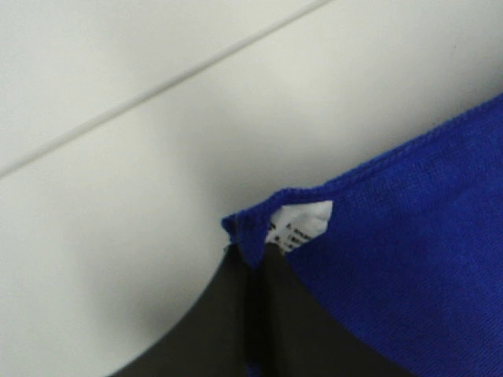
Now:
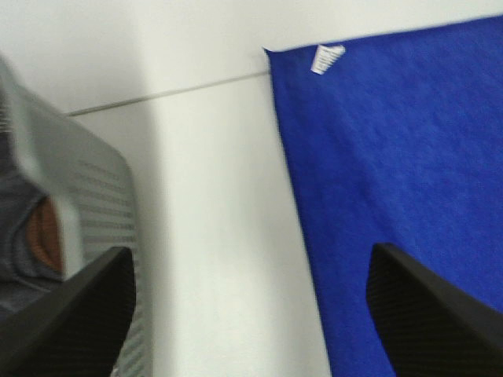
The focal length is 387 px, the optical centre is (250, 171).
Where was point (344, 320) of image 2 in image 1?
out of view
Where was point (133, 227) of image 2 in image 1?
out of view
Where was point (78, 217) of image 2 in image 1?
out of view
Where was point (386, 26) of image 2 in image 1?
[264, 16]
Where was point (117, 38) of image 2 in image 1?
out of view
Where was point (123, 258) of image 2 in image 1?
on the gripper
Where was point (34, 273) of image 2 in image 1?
out of view
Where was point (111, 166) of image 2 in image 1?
out of view
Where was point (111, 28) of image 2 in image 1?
out of view
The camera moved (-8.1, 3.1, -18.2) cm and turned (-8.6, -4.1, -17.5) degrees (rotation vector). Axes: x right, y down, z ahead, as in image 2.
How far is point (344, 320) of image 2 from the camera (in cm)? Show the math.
Match in image 1: out of view, so can't triangulate
Estimated depth ~ 35.5 cm
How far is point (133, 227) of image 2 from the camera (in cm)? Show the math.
Match in image 1: out of view, so can't triangulate
Estimated depth ~ 35.2 cm
